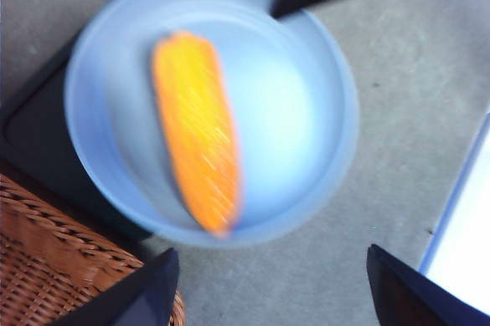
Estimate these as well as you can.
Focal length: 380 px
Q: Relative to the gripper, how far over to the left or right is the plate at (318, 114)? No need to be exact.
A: right: 36 mm
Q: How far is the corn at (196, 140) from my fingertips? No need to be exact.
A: approximately 139 mm
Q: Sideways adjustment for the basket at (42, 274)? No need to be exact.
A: left: 179 mm
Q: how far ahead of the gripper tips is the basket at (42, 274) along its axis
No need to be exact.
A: approximately 140 mm
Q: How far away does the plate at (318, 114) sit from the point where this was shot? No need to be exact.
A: approximately 319 mm
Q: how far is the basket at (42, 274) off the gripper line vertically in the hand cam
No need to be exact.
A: down: 110 mm
